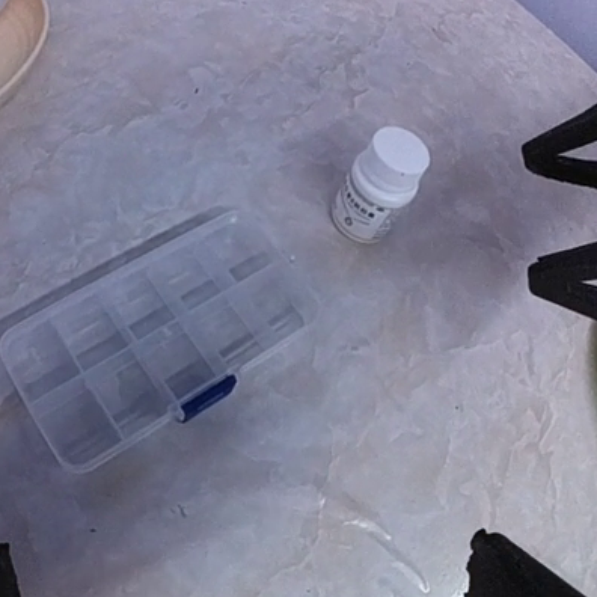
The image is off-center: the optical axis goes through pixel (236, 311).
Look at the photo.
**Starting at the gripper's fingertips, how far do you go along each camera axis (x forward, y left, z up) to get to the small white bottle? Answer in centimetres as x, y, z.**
(14.0, -6.4, 10.8)

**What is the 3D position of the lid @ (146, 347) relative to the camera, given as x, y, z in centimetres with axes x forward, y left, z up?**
(23.1, 3.9, -1.6)

